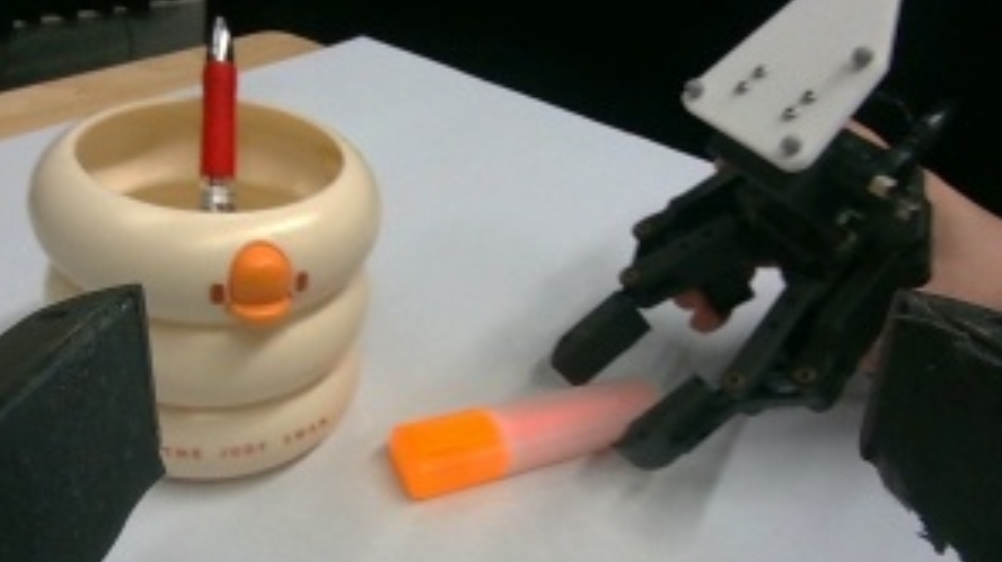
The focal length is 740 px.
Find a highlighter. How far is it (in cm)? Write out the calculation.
Pixel: (458, 448)
Opposite edges: (517, 401), (534, 470)
Apparent size = sqrt((534 - 517)**2 + (470 - 401)**2) = 71 px
True size ~ 2.6 cm
Distance from the camera = focal length * true size / apparent size = 740 * 2.6 / 71 = 27.1 cm
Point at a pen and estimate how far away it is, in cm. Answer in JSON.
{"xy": [218, 76], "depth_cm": 24.2}
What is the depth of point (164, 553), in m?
0.220
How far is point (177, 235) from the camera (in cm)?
18.8
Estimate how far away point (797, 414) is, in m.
0.323
